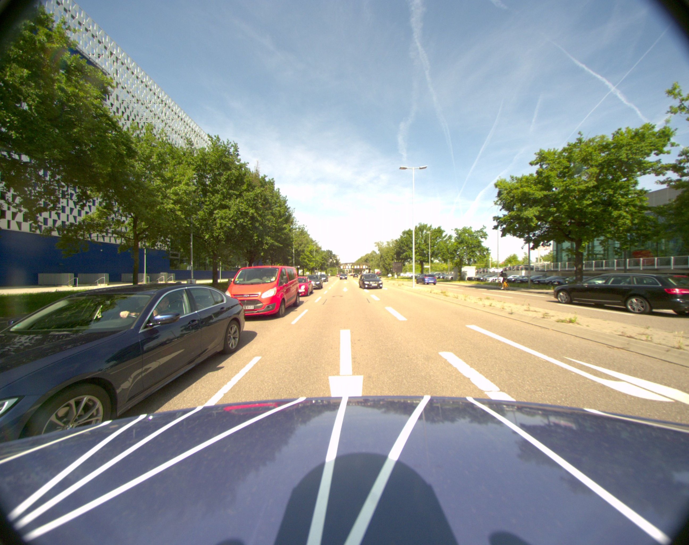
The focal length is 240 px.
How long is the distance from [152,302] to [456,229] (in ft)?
137

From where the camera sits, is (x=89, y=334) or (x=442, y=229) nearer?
(x=89, y=334)

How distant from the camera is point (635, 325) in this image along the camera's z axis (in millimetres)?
7039

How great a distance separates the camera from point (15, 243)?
20.5 meters

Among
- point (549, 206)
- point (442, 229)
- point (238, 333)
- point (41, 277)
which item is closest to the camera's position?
point (238, 333)

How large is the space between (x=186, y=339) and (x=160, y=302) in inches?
24.6

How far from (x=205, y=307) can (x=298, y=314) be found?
5429 millimetres

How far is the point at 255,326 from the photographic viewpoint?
8037 mm

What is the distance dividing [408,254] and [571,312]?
4592 cm

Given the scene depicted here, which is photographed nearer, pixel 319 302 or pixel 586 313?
pixel 586 313

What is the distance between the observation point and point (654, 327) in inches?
267

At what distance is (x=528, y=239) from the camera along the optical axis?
21.5 metres

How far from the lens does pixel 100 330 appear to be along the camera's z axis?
379 centimetres

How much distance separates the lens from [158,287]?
24825 mm

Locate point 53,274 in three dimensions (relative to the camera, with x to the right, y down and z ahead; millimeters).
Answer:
(-28059, -92, 23197)

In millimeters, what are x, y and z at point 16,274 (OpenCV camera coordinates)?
(-28052, -42, 20630)

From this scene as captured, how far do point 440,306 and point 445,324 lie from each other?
12.2 feet

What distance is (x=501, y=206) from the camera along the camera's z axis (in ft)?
70.8

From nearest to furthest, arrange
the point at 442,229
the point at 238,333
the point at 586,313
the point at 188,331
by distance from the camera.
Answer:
the point at 188,331
the point at 238,333
the point at 586,313
the point at 442,229

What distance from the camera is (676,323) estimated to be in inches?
299

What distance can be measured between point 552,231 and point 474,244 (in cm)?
1251

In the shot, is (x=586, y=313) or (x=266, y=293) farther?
(x=586, y=313)

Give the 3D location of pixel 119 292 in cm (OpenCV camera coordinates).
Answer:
(-1799, 138, 1922)
